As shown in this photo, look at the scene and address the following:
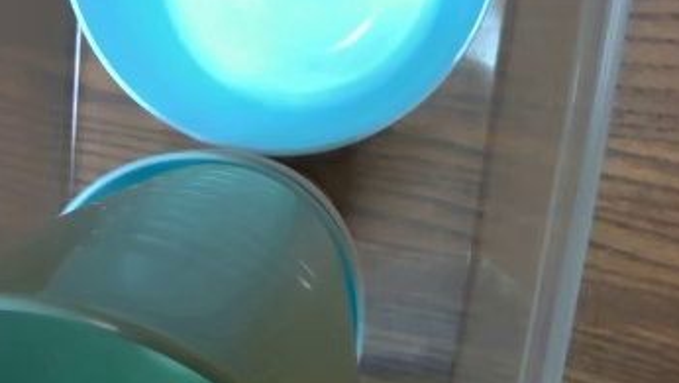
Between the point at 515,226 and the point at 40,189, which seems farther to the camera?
the point at 40,189

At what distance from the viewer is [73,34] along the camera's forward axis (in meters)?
0.248

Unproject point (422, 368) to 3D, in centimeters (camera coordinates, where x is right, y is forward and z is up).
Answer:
(3.3, 24.8, -6.9)

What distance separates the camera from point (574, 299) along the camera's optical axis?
5.58 inches

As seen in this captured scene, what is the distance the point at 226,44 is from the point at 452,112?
0.084m

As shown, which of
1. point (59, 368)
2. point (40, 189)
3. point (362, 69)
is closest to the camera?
point (59, 368)

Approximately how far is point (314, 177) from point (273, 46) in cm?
5.2

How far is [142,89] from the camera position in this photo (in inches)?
7.21

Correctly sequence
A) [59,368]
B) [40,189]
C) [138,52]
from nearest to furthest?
[59,368]
[138,52]
[40,189]

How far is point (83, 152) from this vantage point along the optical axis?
0.834 ft

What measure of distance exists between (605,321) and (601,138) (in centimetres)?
12.6

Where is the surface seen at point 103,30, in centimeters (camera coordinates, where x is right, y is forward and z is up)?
(-6.7, 18.2, 4.6)

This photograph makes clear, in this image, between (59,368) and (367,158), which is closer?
(59,368)

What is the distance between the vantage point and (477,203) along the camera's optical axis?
237mm

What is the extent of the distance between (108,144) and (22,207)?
0.046 metres

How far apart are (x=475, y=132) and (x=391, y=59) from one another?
0.153ft

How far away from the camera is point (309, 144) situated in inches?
7.05

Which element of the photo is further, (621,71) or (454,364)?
(454,364)

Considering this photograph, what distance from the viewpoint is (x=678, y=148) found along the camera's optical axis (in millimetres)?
226

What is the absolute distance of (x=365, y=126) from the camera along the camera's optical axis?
0.582 feet

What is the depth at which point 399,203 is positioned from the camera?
0.241m

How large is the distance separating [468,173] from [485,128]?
0.058ft

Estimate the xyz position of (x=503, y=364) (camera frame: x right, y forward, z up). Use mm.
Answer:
(64, 244, -67)
